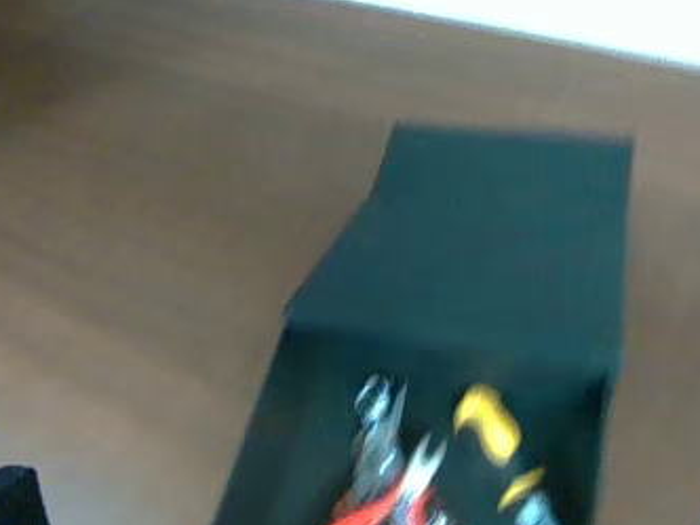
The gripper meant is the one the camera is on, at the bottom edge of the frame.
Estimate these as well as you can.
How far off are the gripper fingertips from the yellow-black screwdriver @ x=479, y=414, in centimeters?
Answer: 33.7
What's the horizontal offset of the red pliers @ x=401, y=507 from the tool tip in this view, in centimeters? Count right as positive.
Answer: +1.5
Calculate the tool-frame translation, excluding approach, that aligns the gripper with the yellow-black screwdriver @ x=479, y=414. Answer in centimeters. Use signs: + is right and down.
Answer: (+6.3, +19.2)
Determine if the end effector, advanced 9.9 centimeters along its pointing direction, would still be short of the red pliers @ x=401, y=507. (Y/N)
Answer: Y.
